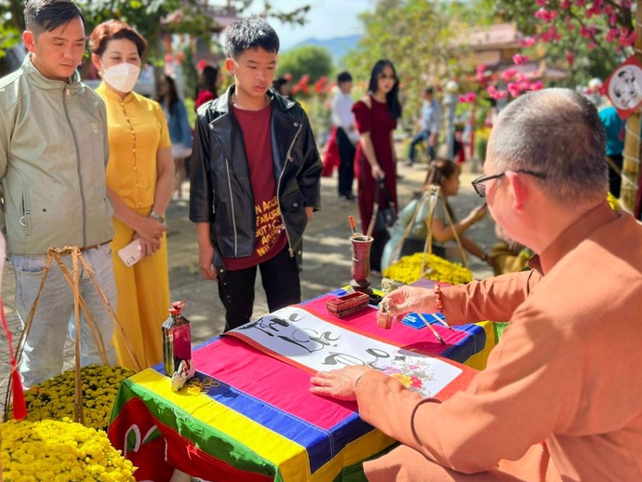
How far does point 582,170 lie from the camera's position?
1.46 metres

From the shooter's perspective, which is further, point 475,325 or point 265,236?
point 265,236

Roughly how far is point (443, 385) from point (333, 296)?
0.90m

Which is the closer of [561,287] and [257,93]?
[561,287]

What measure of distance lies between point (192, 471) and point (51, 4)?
1.86 m

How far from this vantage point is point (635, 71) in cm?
472

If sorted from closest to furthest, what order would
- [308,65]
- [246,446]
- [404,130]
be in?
[246,446] < [404,130] < [308,65]

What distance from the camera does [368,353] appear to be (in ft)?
7.63

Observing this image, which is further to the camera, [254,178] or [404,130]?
[404,130]

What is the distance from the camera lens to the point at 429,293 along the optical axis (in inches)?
93.8

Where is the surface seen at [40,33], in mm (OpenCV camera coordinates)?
(-1127, -832, 2414)

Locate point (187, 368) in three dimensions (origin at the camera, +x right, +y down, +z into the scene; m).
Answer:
(-0.45, 0.43, 2.09)

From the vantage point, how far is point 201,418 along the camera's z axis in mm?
1878

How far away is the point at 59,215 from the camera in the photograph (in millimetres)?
2560

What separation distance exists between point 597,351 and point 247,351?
1.34 meters

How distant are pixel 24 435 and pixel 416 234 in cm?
325

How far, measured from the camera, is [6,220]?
2.56m

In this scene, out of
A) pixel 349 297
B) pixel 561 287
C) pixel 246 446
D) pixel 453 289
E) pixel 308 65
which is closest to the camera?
pixel 561 287

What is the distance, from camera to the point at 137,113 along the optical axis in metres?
3.11

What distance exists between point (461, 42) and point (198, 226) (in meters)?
15.3

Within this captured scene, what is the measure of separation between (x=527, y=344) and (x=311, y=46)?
193ft

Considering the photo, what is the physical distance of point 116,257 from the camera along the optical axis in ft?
10.3

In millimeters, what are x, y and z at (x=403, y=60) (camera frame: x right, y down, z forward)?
(2294, -5023, 16964)
